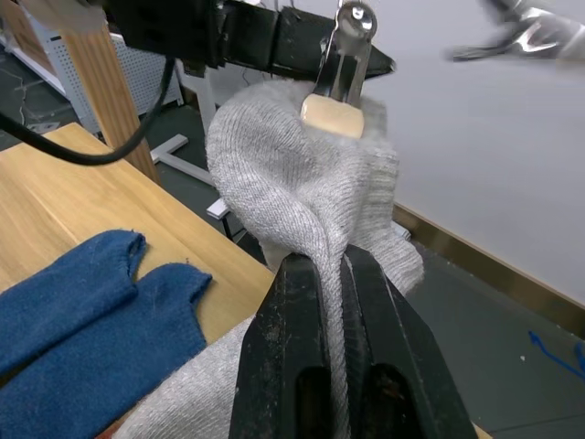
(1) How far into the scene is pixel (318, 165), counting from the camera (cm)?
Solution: Estimated at 12 cm.
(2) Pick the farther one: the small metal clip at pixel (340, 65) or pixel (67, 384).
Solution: Pixel (67, 384) is the farther one.
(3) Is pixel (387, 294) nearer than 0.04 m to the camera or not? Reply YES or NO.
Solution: NO.
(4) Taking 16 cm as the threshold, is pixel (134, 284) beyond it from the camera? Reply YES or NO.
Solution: YES.
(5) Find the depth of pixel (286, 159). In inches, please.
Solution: It's about 4 in away.
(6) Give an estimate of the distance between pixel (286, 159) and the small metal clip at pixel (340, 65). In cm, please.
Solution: Around 5 cm.
